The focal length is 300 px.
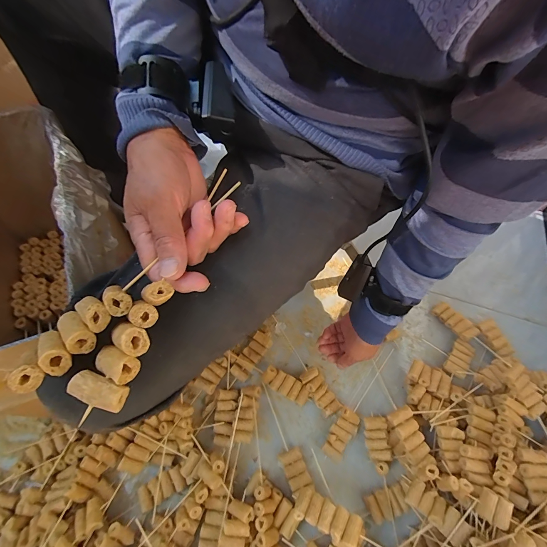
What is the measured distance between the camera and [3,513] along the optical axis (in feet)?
1.533

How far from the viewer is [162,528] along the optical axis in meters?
0.458

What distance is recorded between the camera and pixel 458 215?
0.288 meters

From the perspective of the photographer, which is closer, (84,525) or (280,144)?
(280,144)

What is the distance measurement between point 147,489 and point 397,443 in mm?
431

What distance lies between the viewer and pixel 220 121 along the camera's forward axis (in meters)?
0.268

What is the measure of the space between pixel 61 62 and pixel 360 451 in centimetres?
76.7

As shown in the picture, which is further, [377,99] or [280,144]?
[280,144]

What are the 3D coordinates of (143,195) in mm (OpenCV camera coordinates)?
(-100, -60, 232)

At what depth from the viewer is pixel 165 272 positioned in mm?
236

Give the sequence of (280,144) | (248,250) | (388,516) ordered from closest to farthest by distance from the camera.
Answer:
(248,250), (280,144), (388,516)

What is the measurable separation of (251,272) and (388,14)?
0.201 metres

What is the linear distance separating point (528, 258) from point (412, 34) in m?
0.832

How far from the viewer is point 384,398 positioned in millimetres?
585

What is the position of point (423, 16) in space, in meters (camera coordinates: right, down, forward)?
(0.078, -0.133, 0.152)

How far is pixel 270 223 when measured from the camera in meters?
0.286

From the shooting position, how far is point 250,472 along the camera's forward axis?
0.519m

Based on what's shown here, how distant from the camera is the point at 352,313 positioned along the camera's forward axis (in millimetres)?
498

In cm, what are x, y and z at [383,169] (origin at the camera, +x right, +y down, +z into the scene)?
(11.5, -10.9, 30.9)

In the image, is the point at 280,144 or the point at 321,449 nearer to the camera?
the point at 280,144

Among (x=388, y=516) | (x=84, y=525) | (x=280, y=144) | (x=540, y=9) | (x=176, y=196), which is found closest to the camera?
(x=540, y=9)

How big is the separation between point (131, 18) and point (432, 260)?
0.384 metres

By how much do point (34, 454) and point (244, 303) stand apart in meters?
0.508
